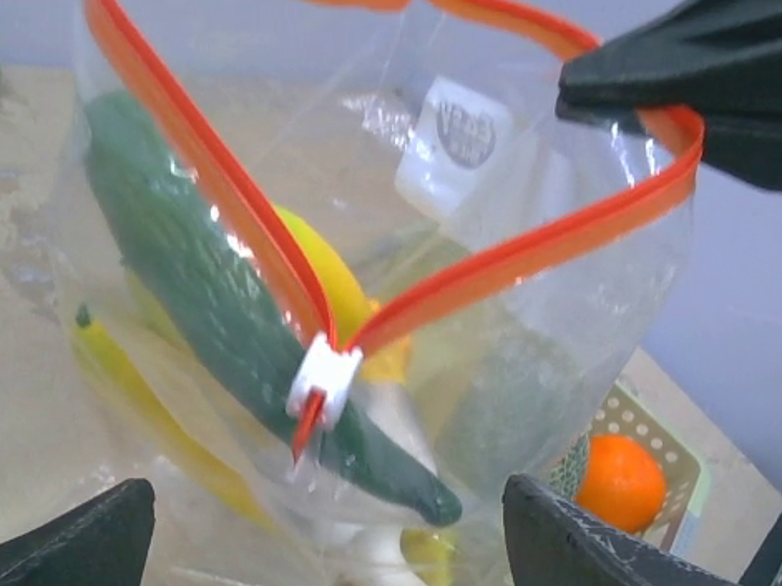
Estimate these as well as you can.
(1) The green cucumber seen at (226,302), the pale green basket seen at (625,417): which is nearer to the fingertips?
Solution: green cucumber
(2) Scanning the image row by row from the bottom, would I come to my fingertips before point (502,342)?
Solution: yes
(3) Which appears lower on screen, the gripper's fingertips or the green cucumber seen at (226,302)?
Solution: the gripper's fingertips
